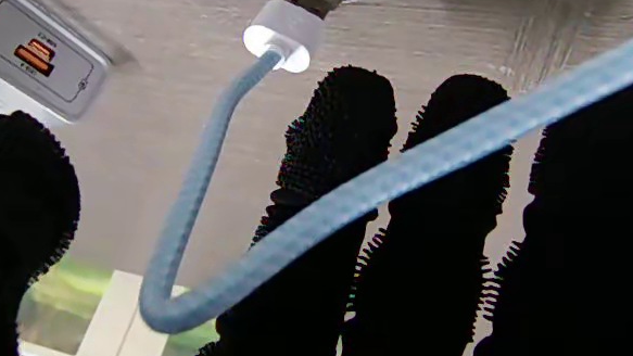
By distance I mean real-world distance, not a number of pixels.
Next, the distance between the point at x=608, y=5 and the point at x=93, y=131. Around 23.3 centimetres.
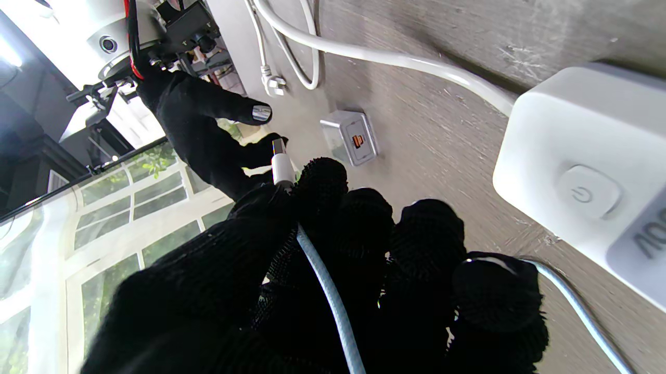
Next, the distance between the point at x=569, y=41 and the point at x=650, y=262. Around 7.3 centimetres.
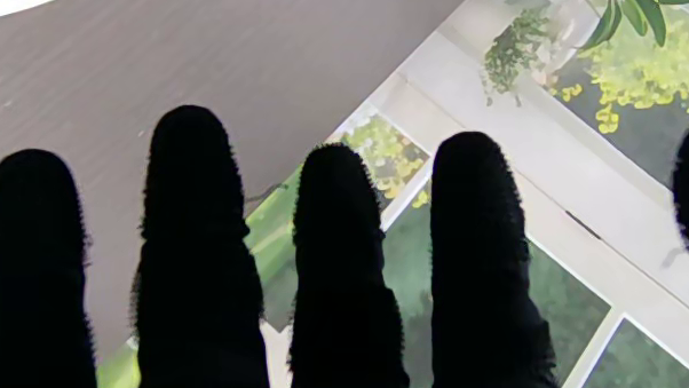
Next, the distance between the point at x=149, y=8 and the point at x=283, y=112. Around 20.5 centimetres.
